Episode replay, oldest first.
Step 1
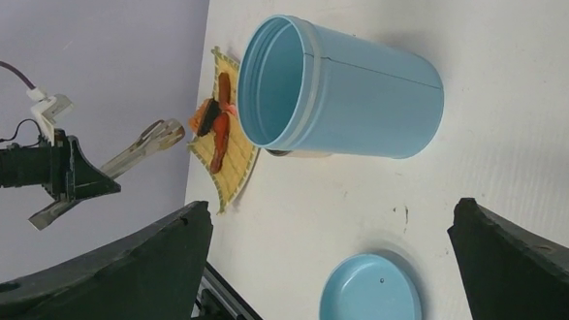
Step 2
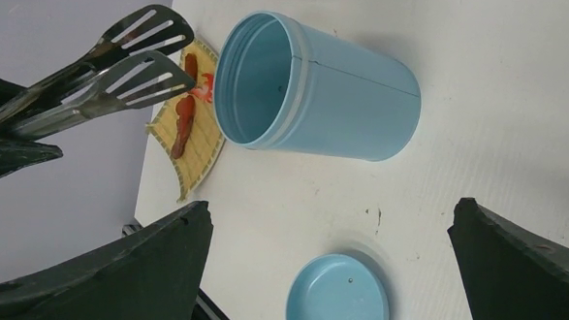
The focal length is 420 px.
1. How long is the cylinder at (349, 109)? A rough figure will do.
About 18 centimetres
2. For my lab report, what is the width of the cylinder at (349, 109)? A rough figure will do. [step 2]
About 9 centimetres
